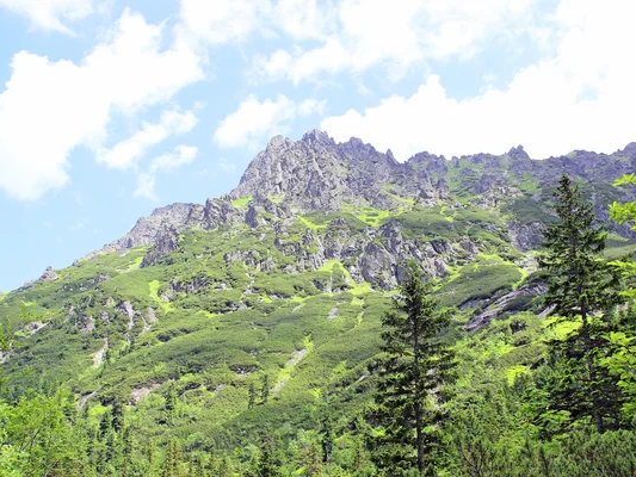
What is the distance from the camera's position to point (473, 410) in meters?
70.8

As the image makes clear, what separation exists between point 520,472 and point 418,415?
35.4 feet

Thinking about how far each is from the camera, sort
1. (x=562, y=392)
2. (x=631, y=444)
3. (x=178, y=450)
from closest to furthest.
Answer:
(x=631, y=444) < (x=562, y=392) < (x=178, y=450)

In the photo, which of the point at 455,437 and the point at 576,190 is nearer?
the point at 455,437

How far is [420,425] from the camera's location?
22.9 m

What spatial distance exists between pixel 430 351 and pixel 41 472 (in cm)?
2534

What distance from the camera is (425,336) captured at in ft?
80.3

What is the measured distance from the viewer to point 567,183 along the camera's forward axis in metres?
24.9

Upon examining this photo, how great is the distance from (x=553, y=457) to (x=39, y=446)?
27.7 m

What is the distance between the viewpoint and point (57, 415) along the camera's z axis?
24.9 meters

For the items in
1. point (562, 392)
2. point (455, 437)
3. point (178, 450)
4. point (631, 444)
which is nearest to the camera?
point (631, 444)

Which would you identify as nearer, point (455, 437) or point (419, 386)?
point (455, 437)

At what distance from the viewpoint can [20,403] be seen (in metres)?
23.5

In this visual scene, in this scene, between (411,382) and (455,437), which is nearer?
(455,437)

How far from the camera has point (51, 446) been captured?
79.5ft

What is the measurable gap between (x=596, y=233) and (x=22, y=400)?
107 feet

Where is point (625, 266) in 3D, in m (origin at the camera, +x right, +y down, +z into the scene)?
(7.19, 0.66, 9.96)

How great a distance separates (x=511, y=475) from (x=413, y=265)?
1425cm

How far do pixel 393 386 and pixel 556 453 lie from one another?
37.2ft

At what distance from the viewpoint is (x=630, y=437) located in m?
12.7

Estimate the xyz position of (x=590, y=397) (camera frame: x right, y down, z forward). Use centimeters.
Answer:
(1295, 758, 2028)

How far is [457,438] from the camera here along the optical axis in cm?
1464

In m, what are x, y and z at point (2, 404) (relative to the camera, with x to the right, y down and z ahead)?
(-12.18, 6.45, 16.47)
